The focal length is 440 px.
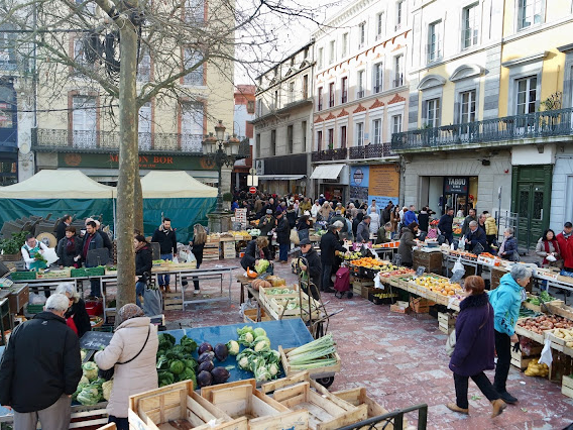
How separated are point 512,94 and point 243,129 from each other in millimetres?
35215

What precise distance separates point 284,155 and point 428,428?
121 feet

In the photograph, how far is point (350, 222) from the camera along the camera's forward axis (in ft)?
51.5

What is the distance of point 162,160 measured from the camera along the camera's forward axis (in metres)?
24.1

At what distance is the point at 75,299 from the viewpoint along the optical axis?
5.78 m

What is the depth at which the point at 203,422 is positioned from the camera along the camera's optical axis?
3.62 metres

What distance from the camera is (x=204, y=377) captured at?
4541mm

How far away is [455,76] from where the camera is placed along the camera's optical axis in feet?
66.8

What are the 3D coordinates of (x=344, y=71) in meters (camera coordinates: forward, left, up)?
(31.16, -4.10, 10.14)

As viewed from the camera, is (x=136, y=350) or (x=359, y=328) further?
(x=359, y=328)

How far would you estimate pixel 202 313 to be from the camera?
9.20 metres

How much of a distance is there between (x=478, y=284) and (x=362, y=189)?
24.2 m

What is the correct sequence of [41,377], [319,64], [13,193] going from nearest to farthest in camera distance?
[41,377] < [13,193] < [319,64]

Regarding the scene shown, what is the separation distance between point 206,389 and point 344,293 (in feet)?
23.7

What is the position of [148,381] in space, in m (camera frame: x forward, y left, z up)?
(4.05, 1.26, -1.52)

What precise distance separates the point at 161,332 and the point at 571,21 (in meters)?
17.2

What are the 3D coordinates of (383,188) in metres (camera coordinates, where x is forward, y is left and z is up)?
(26.47, -5.84, 1.60)

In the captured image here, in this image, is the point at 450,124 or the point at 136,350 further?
the point at 450,124

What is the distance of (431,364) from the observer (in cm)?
663

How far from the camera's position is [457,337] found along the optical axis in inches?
196

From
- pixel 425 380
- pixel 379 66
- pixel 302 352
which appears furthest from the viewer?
pixel 379 66

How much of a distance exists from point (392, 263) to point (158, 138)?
1641cm

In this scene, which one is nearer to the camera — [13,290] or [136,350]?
[136,350]
